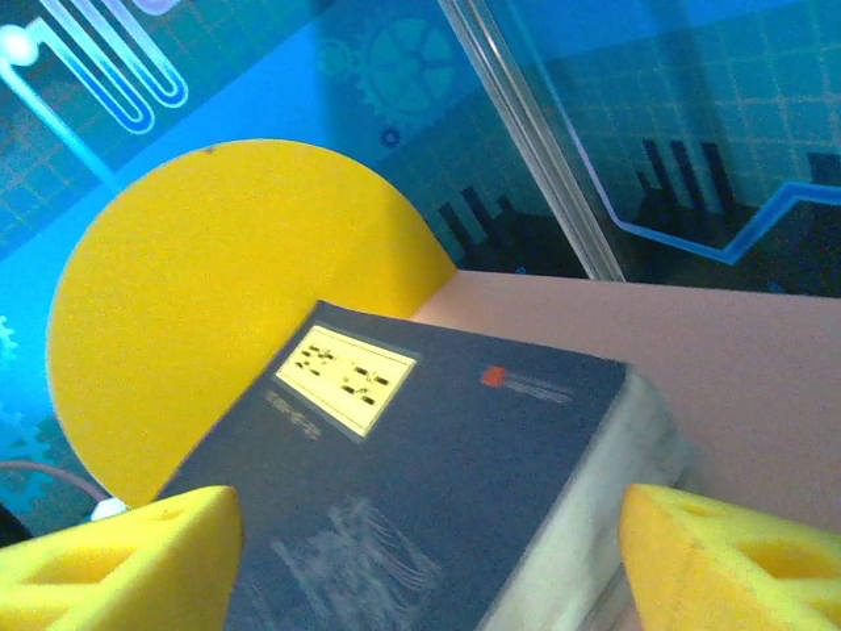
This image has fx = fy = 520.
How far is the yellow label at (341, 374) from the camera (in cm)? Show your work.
True span ≈ 3.0 cm
Opposite edges: (319, 407), (364, 342)
Span in pixels = √((364 - 319)² + (407 - 342)²) = 79 px
Distance from the camera = focal length × true span / span in pixels = 520 × 3.0 / 79 = 19.7 cm
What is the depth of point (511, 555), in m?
0.10
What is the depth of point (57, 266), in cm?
66.9
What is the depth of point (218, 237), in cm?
23.1
